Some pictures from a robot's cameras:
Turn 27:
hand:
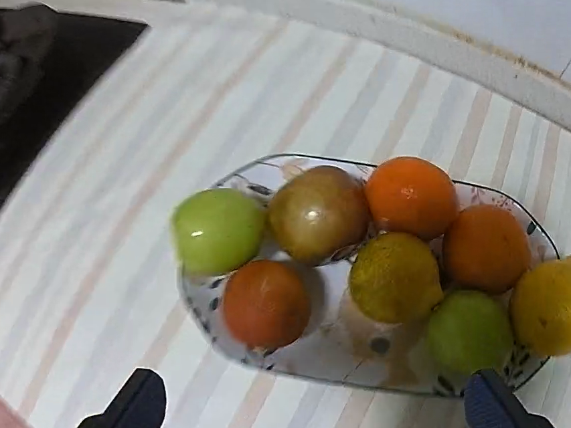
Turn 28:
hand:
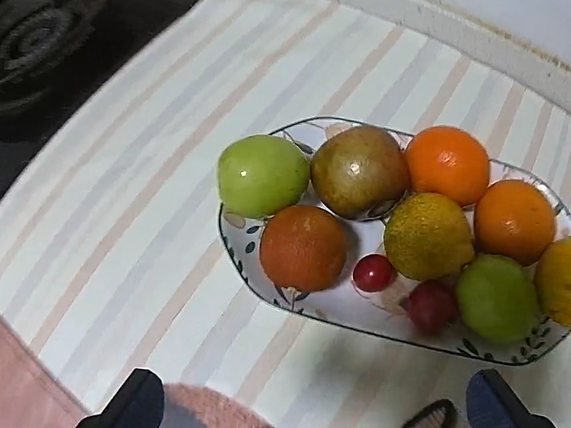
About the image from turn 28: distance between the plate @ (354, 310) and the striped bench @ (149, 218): 7.0 inches
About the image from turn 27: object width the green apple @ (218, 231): 2.3 inches
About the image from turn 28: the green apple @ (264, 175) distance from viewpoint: 9.8 inches
